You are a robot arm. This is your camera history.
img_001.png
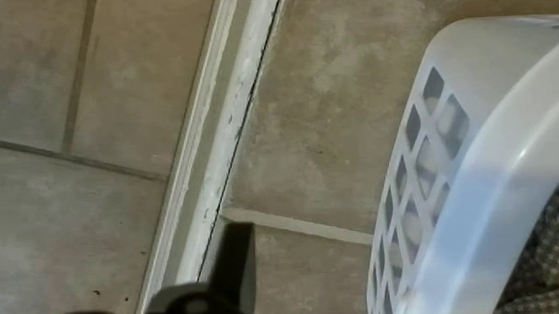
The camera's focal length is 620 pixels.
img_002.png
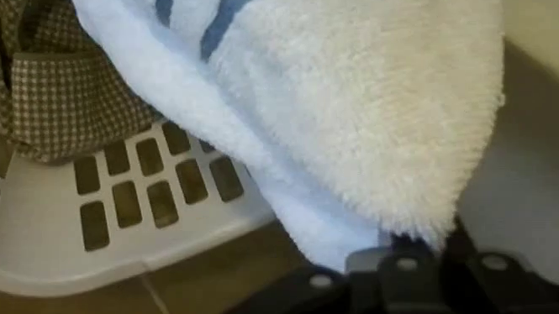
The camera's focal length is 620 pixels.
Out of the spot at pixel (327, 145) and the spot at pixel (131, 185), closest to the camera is the spot at pixel (327, 145).
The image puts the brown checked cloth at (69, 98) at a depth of 60.5 cm.
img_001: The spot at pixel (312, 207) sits 48.7 cm from the camera.
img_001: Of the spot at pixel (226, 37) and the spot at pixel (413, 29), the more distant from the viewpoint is the spot at pixel (226, 37).
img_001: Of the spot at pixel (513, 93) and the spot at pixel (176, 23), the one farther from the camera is the spot at pixel (176, 23).
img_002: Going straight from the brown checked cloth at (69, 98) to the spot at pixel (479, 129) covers 52.8 cm.
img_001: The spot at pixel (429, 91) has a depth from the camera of 38.2 cm.
